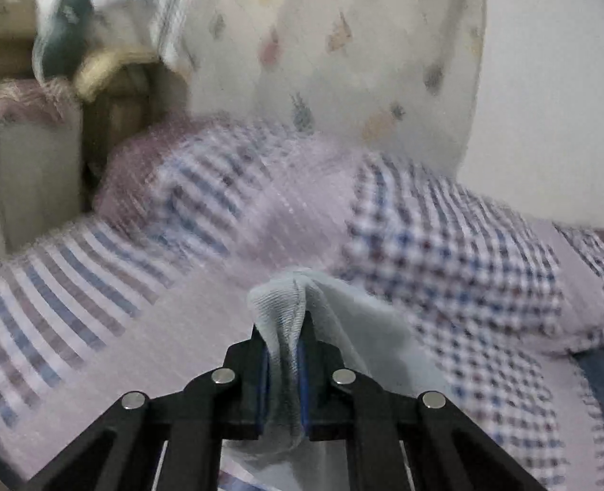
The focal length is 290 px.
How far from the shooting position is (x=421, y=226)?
1.957 ft

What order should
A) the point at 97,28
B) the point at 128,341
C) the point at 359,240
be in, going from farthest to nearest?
the point at 97,28 → the point at 359,240 → the point at 128,341

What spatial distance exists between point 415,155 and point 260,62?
65.2 centimetres

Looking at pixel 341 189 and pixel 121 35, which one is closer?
pixel 341 189

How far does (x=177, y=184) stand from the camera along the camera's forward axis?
605 mm

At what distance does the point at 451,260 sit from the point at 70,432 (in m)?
0.73

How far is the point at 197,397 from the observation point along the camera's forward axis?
64 millimetres

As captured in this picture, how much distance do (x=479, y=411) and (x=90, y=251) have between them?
0.84 meters

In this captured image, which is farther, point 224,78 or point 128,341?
point 224,78

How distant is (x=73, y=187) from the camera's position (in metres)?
0.82

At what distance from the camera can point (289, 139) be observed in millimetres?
834

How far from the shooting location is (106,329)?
0.38m

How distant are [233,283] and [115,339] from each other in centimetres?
26.1

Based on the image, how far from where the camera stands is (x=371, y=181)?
0.66 metres

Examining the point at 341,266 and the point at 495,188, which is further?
the point at 495,188

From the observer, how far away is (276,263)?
62.3 centimetres

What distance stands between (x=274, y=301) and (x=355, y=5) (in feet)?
3.63

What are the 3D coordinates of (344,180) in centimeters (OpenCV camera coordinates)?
(9.7, -14.5, 64.6)

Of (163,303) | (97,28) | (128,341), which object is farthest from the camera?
(97,28)

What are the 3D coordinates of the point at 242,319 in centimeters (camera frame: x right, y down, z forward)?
(-10.4, 13.1, 50.3)

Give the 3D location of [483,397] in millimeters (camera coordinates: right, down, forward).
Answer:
(362, 295, 438)

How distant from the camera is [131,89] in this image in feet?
2.88

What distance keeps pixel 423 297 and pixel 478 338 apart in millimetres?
193
